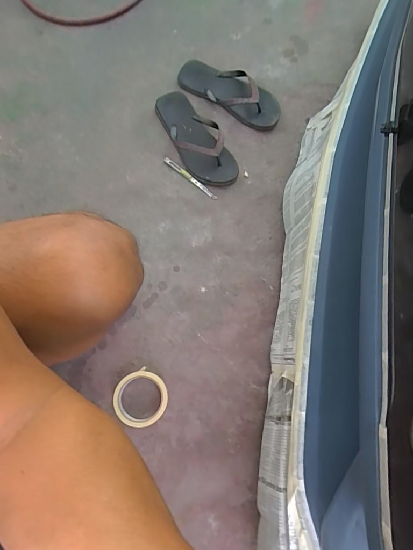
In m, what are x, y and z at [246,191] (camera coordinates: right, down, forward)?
(0.091, -0.189, 0.767)

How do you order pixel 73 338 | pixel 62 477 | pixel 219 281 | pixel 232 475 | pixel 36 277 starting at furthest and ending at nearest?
pixel 219 281 > pixel 232 475 > pixel 73 338 > pixel 36 277 > pixel 62 477

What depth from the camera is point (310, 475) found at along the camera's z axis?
418mm

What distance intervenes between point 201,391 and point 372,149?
1.611 ft

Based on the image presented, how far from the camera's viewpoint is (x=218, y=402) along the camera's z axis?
0.640 m

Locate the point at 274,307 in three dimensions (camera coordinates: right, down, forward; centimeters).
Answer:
(13.7, 6.5, 68.3)

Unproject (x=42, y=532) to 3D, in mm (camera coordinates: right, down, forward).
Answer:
(-96, 151, 200)

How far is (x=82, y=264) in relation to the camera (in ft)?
1.003

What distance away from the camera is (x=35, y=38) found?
862 mm

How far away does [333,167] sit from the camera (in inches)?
21.26

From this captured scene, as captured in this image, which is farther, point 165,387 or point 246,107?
point 246,107

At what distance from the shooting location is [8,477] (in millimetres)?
214

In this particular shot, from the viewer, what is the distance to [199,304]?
688 mm

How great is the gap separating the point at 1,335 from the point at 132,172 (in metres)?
0.611

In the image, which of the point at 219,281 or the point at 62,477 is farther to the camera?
the point at 219,281

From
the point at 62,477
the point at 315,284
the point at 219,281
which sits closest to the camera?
the point at 62,477

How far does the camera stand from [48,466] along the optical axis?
8.42 inches

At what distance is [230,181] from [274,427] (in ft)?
1.653

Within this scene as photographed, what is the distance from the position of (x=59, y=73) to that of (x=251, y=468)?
97.7 cm

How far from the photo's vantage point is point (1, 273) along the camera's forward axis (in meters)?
0.310

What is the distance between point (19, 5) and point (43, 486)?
1174mm

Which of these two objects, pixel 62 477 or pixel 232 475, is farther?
pixel 232 475

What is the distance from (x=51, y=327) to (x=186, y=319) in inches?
14.57
